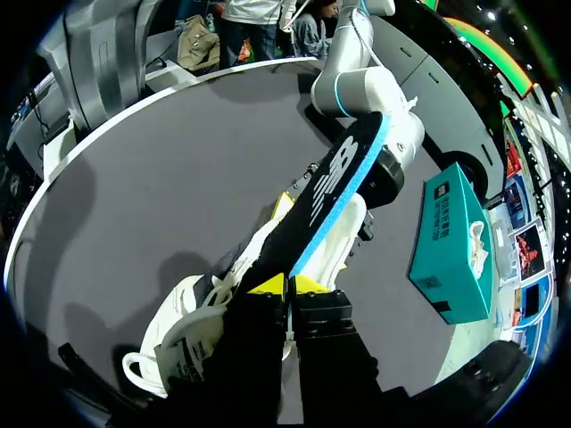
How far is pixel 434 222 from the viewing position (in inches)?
13.74

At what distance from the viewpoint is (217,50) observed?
3.748 feet

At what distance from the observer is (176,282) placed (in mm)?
180

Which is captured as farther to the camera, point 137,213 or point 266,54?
point 266,54

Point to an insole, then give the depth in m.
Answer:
[329, 191], 0.112 m

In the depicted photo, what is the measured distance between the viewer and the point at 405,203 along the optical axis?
1.334ft

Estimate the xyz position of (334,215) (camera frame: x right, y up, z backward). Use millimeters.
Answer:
(24, -5, -100)

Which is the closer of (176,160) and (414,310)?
(176,160)

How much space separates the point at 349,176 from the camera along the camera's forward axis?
102mm

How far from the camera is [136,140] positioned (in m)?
0.23

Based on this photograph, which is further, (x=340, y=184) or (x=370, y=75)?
(x=370, y=75)

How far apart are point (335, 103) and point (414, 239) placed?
13.51 inches

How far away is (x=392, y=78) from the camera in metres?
0.25

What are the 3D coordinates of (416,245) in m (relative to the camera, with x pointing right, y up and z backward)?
(0.294, -0.094, -0.362)

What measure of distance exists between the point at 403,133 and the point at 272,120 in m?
0.25

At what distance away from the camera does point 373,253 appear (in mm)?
303

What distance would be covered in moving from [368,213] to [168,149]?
1.031ft

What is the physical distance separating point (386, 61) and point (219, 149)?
8.013 ft
